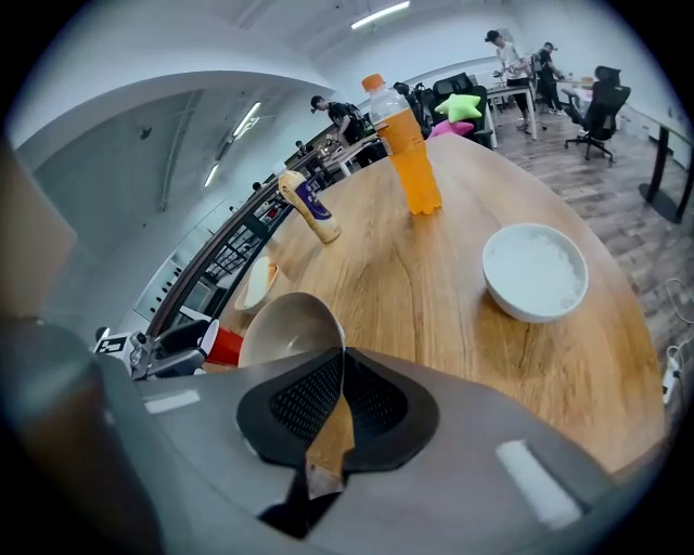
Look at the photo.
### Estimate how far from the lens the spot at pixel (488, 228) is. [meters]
0.189 m

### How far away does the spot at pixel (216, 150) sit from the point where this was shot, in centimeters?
327.7 cm

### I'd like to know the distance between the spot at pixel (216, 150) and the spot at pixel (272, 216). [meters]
3.161 m

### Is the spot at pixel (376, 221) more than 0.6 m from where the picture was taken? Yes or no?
no

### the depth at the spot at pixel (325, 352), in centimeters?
10.0 cm

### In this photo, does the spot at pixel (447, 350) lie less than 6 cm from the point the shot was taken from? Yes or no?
no

